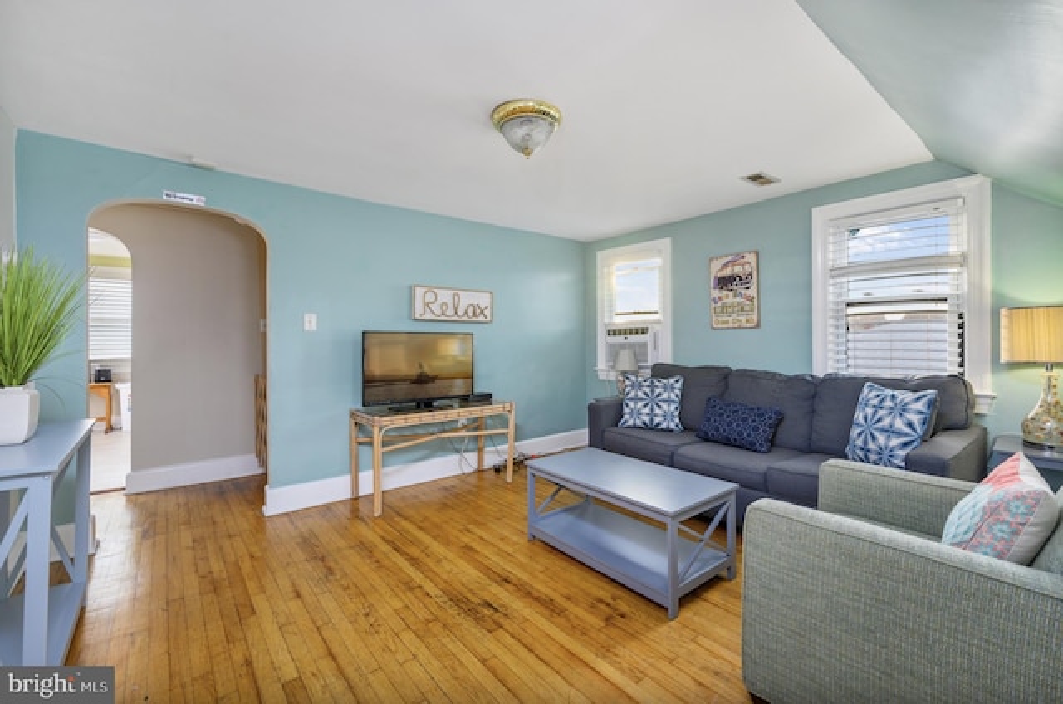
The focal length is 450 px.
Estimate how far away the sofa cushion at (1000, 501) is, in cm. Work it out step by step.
Endpoints: (945, 544), (1032, 462)
True size ≈ 30.5 cm
Apparent size = sqrt((1032 - 945)^2 + (544 - 462)^2) = 120 px
Depth = focal length * true size / apparent size = 450 * 30.5 / 120 = 114.4 cm
